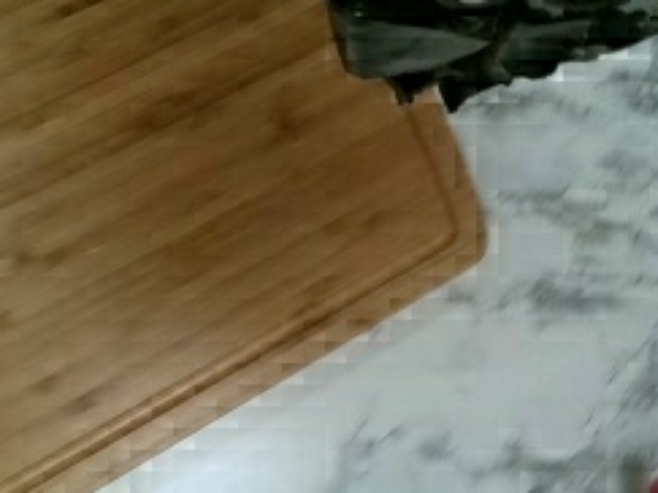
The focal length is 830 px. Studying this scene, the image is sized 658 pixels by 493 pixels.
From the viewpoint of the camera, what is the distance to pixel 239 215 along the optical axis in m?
0.404

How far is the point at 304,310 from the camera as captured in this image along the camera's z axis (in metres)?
0.403

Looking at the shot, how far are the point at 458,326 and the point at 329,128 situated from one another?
0.120 meters

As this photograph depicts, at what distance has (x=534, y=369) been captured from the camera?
43.1 cm

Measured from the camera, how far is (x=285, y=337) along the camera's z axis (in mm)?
400

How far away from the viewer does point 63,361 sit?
1.244ft

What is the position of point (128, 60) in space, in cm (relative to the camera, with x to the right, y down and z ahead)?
(-9.9, -9.2, 41.0)

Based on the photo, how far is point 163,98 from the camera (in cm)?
40.9

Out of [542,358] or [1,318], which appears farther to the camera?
[542,358]

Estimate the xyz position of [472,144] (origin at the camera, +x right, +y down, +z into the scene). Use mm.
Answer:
(76, -54, 448)

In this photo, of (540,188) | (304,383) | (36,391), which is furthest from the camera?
(540,188)

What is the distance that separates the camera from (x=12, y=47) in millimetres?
402

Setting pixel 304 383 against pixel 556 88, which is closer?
pixel 304 383

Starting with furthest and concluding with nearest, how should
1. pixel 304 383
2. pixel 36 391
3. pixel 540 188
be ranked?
pixel 540 188 → pixel 304 383 → pixel 36 391

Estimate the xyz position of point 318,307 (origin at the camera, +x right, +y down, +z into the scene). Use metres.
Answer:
(-0.005, 0.030, 0.404)

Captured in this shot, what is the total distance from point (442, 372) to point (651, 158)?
16.6 cm

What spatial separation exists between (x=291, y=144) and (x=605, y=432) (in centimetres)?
21.5

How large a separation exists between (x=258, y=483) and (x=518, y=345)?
14.8 cm

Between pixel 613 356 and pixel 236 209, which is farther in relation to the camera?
pixel 613 356

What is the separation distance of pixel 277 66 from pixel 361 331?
0.458 feet

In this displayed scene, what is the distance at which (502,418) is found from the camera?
424 millimetres

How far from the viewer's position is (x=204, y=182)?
40.4 centimetres

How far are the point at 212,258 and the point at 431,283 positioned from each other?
109mm
